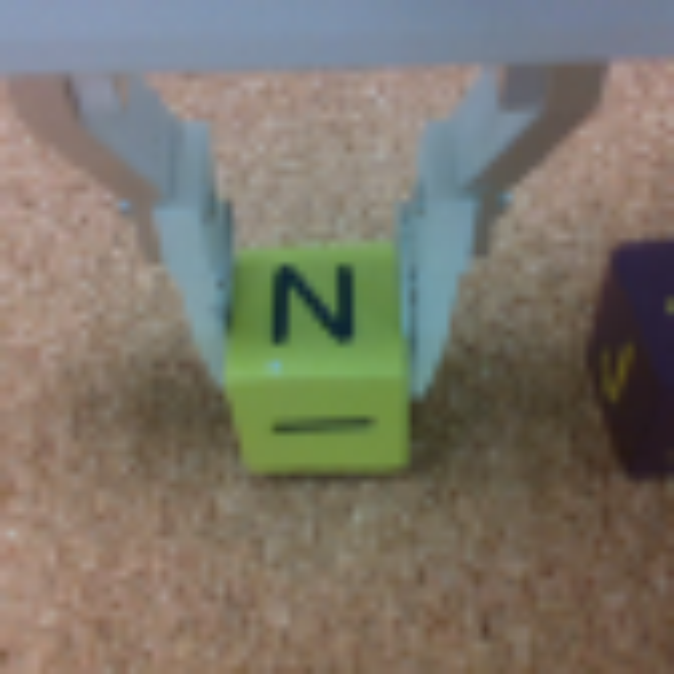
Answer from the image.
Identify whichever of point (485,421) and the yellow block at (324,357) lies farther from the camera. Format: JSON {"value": "point (485,421)"}
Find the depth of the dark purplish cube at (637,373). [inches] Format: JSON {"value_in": 6.7}
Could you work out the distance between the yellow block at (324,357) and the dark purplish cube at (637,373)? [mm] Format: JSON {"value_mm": 63}
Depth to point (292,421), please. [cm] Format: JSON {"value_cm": 17.9}
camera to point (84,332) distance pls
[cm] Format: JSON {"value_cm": 22.4}
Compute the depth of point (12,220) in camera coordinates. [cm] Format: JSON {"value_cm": 25.4}
